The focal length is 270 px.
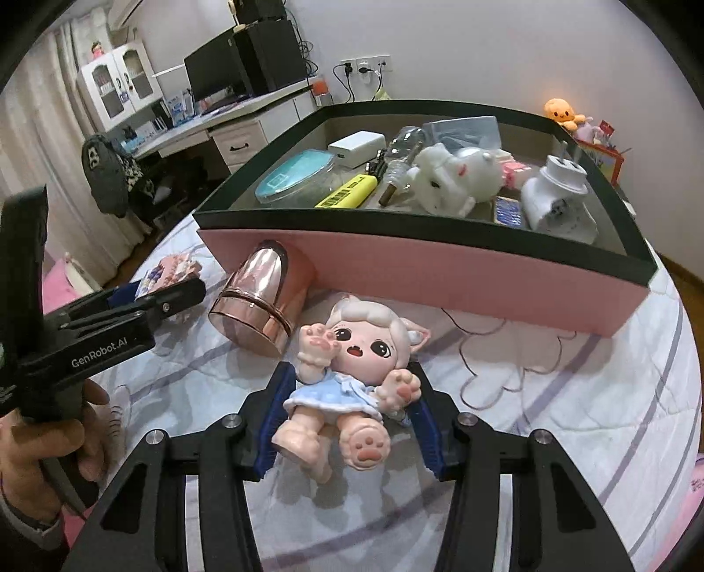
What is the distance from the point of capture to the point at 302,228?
13.5cm

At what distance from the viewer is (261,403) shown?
3.29 inches

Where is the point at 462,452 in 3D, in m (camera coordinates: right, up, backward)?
(0.033, -0.043, -0.064)

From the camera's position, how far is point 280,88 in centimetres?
91.8

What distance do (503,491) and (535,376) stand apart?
0.195ft

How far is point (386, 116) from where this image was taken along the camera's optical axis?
0.26 meters

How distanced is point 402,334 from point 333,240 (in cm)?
5.9

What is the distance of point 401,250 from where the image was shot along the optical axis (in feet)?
0.40

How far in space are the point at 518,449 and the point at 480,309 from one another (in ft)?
0.28

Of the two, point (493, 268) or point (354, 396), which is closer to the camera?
point (354, 396)

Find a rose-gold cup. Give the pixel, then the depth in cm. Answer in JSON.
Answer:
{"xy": [260, 299], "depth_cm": 13.2}

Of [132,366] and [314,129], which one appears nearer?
[132,366]

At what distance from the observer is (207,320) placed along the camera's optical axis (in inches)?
6.88

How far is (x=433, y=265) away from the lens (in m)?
0.12

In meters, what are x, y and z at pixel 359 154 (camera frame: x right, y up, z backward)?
(0.013, 0.150, -0.247)

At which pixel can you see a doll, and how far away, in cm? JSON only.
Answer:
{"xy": [352, 378], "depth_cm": 9.7}

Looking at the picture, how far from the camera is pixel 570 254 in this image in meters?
0.09

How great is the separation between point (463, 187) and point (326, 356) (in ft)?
0.46

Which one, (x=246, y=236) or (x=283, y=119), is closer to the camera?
(x=246, y=236)
